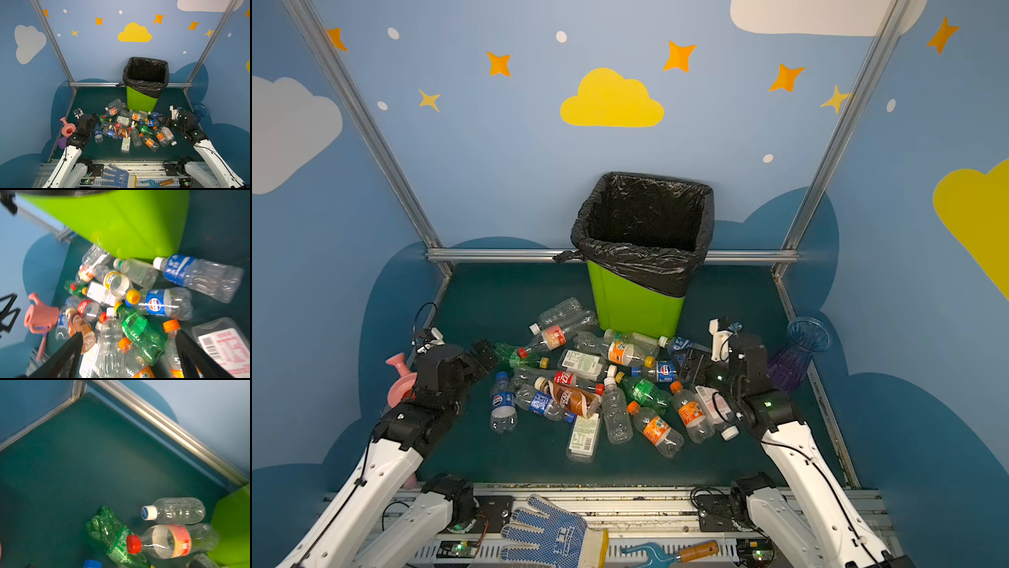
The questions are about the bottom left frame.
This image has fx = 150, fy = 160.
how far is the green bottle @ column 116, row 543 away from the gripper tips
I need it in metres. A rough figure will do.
0.17 m.
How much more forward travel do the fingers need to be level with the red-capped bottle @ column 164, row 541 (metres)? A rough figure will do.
0.13 m.
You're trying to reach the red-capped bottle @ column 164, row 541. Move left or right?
Right.
